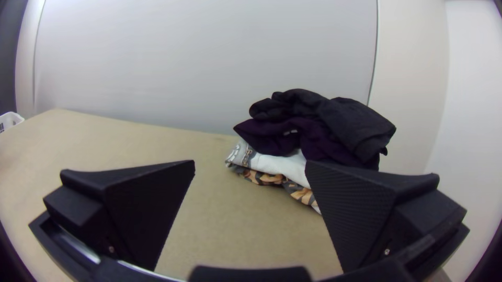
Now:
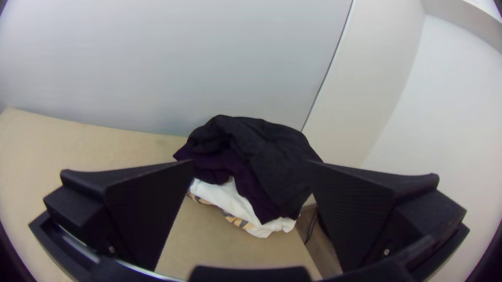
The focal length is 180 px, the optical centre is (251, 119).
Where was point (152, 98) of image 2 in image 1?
[211, 100]
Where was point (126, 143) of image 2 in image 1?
[181, 137]
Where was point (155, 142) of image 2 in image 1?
[212, 139]
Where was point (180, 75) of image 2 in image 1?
[238, 77]
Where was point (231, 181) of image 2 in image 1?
[298, 153]
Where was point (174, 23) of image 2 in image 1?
[229, 30]
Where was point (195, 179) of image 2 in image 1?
[257, 153]
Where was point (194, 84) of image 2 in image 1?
[252, 86]
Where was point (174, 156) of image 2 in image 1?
[234, 128]
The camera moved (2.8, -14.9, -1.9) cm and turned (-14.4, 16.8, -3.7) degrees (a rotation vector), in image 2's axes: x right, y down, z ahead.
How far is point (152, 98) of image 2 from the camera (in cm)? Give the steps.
Same point in image 1: (211, 100)
Lens distortion: too large to triangulate
Estimated depth ≈ 50.9 cm
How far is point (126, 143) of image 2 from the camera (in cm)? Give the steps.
Same point in image 1: (181, 137)
Lens distortion: too large to triangulate
Estimated depth ≈ 42.9 cm
